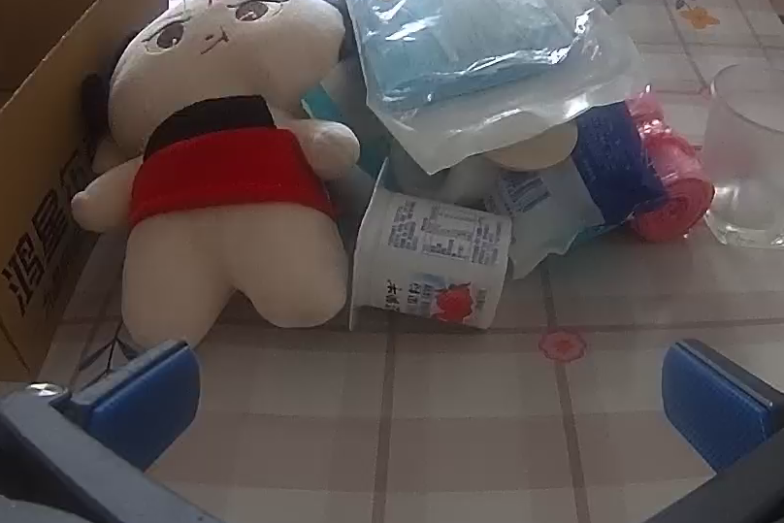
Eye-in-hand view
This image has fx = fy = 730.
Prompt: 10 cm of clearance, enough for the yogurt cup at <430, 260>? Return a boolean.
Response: True

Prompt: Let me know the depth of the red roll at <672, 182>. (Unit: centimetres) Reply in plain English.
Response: Relative to the camera, the red roll at <672, 182> sits at a depth of 34.1 cm.

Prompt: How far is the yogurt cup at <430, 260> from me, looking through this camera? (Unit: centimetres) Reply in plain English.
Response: The depth of the yogurt cup at <430, 260> is 28.6 cm.

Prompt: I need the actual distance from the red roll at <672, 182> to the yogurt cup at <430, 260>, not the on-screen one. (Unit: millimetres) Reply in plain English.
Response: The yogurt cup at <430, 260> lies at a distance from the red roll at <672, 182> of about 133 mm.

